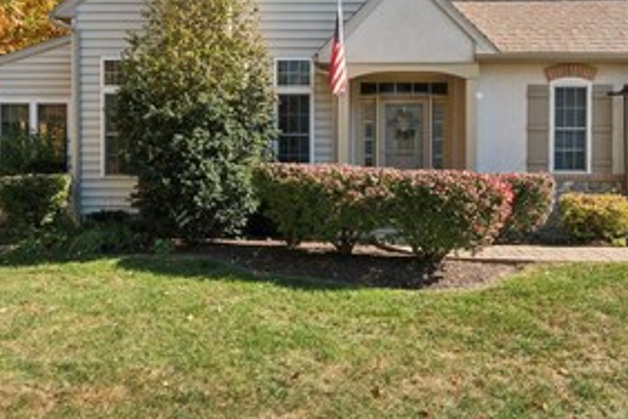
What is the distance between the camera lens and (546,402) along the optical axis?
4.48 meters

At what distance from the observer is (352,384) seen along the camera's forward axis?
476 cm

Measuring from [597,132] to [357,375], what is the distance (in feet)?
26.2

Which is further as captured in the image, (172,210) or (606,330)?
(172,210)

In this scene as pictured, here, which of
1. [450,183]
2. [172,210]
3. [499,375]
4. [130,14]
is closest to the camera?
[499,375]

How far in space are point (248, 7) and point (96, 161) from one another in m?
4.12

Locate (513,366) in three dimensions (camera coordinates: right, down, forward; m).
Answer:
(1.71, 1.32, 5.02)

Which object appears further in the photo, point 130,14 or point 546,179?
point 130,14

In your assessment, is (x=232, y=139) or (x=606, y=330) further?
(x=232, y=139)

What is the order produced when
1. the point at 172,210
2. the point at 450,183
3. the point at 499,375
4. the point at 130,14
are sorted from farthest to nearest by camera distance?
the point at 130,14, the point at 172,210, the point at 450,183, the point at 499,375

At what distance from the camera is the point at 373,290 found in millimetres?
6946

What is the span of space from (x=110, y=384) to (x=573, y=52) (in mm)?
9111

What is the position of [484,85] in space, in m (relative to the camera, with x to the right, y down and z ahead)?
(3.16, -2.28, 10.63)

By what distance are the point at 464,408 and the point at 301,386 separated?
4.06ft

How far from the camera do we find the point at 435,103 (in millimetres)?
11617

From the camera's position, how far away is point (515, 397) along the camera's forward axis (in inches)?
179

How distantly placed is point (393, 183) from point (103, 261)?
4.19m

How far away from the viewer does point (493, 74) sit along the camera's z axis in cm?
1060

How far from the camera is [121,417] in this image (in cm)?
436

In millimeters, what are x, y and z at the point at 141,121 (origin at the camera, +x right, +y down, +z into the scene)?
(-2507, -1330, 9100)

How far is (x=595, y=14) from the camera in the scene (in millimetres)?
10839

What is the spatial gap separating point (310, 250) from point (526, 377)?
4333 mm

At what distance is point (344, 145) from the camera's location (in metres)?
10.7
